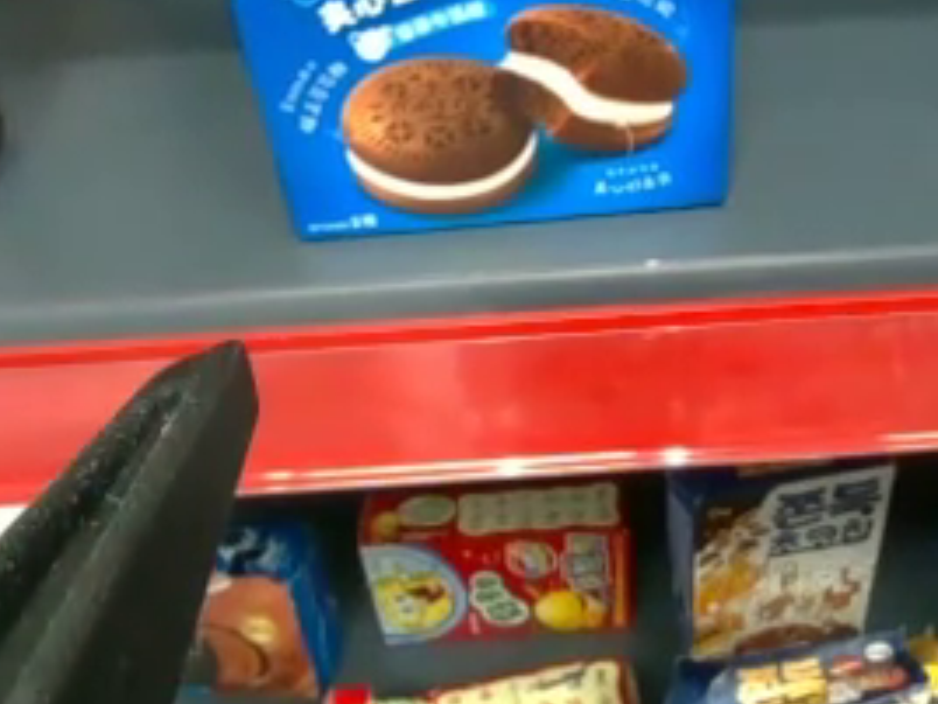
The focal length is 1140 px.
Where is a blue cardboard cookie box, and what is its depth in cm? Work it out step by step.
Pixel: (477, 26)
Endpoints: (239, 24), (733, 24)
Apparent span = 733 − 239 = 494 px
Actual span ≈ 10.8 cm
Depth = focal length × actual span ÷ apparent span = 1140 × 10.8 ÷ 494 = 24.9 cm
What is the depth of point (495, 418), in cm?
27.9
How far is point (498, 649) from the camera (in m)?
0.65
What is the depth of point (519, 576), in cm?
63.5
